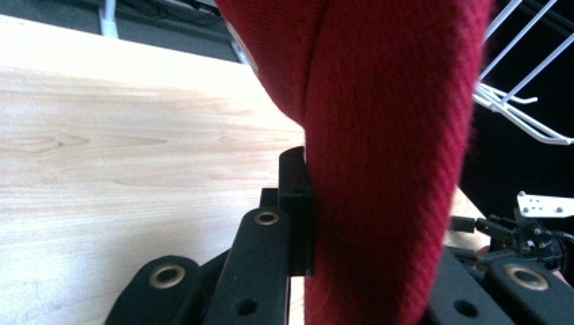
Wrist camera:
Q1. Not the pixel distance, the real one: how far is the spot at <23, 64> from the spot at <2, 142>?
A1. 11.2 cm

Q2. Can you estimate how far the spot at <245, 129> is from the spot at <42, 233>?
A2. 24.7 cm

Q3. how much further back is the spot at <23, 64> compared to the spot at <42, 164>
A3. 5.9 cm

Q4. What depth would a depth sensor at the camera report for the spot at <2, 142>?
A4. 23.5 cm

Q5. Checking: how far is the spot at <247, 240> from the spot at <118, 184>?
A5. 23.7 cm

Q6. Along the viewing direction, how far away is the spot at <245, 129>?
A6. 40.2 cm

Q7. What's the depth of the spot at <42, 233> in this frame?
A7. 20.6 cm

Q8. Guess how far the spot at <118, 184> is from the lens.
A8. 25.9 cm

